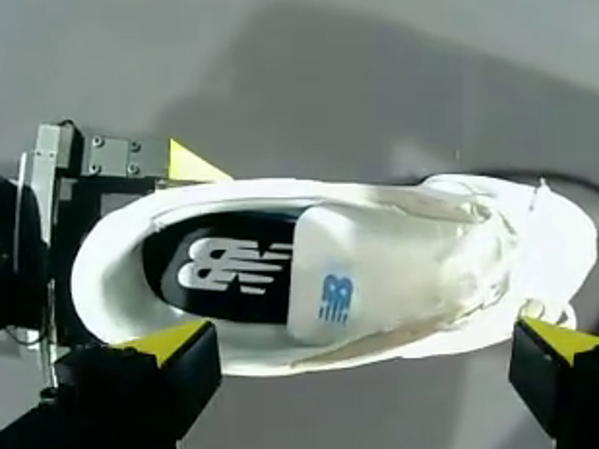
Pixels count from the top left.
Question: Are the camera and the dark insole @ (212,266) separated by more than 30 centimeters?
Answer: no

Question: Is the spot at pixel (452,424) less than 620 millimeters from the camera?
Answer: yes

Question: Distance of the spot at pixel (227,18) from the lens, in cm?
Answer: around 24.5 centimeters

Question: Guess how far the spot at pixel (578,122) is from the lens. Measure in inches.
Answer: around 10.7 inches

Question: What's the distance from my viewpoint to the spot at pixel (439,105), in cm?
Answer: around 25.9 centimeters

